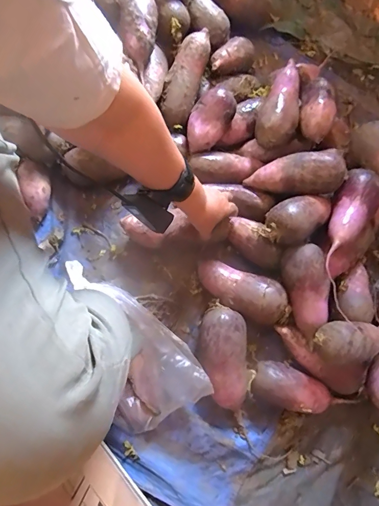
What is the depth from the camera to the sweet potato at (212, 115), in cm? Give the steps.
Edges: (231, 92), (190, 153)
Real size across the view: about 14.0 cm
Size in pixels = sqrt((231 - 190)^2 + (153 - 92)^2) = 73 px
Focal length: about 350 px
Distance = focal length * real size / size in pixels = 350 * 14.0 / 73 = 67.1 cm
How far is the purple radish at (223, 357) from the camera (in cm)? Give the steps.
Edges: (218, 304), (226, 409)
Real size across the view: about 17.7 cm
Size in pixels = sqrt((226 - 218)^2 + (409 - 304)^2) = 105 px
Distance = focal length * real size / size in pixels = 350 * 17.7 / 105 = 59.0 cm
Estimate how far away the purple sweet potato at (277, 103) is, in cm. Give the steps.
Edges: (289, 59), (277, 147)
Real size across the view: about 16.8 cm
Size in pixels = sqrt((289 - 277)^2 + (147 - 59)^2) = 89 px
Distance = focal length * real size / size in pixels = 350 * 16.8 / 89 = 66.1 cm
